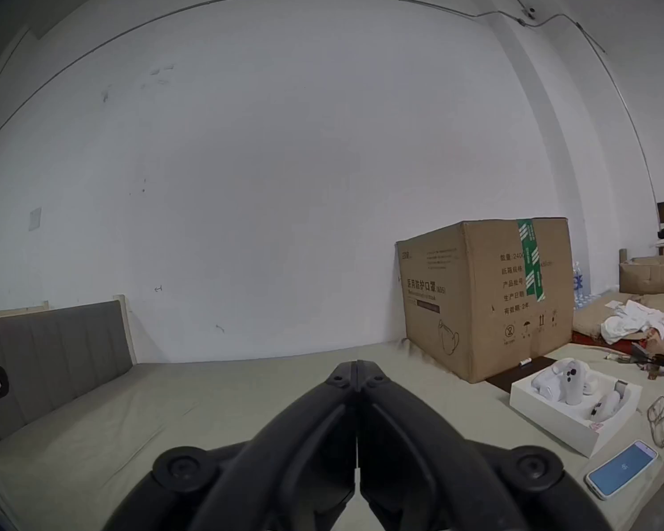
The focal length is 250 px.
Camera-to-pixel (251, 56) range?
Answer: 1.21 metres
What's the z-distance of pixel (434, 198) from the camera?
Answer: 1.28 metres
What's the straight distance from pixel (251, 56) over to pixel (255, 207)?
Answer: 1.07 metres
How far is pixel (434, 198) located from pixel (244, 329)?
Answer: 1.21 metres
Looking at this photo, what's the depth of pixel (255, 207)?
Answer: 1.20 metres
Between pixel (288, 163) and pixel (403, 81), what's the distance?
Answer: 0.93 metres
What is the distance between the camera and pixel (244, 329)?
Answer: 1.18 metres
